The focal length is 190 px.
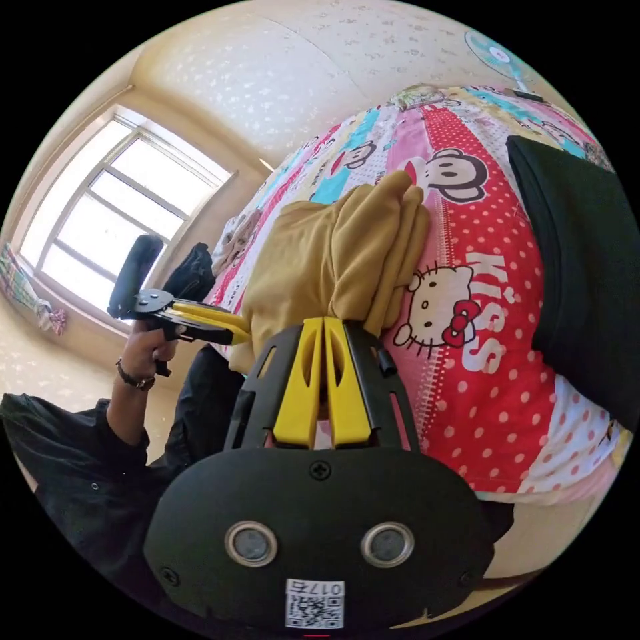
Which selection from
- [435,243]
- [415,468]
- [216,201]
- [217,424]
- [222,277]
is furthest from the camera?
[216,201]

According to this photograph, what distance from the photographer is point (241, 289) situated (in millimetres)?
415

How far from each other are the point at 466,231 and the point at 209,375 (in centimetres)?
59.9

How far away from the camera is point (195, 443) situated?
1.091ft

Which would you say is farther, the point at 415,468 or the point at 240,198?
the point at 240,198

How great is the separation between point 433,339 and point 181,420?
56.4 centimetres

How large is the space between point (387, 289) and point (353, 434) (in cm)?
11.4

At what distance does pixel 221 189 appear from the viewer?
1.293 m

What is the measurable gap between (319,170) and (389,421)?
71.3 centimetres

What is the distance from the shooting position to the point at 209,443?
13.61 inches

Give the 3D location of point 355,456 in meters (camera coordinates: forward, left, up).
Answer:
(0.047, -0.011, -0.039)

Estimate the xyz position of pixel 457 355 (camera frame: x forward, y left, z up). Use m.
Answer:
(0.108, -0.095, -0.020)

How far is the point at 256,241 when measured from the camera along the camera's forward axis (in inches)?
21.16

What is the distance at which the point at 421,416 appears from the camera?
0.361ft

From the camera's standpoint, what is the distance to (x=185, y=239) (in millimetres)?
1211

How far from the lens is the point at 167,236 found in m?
1.197

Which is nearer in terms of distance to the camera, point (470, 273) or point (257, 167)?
point (470, 273)

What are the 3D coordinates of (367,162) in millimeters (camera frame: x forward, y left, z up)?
(352, -121, 410)

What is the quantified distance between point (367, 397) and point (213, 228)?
1799 mm

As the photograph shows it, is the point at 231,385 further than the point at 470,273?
Yes

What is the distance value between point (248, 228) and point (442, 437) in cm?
85.2

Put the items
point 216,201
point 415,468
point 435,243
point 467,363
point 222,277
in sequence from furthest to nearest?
1. point 216,201
2. point 222,277
3. point 435,243
4. point 467,363
5. point 415,468

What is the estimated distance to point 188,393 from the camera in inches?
16.53
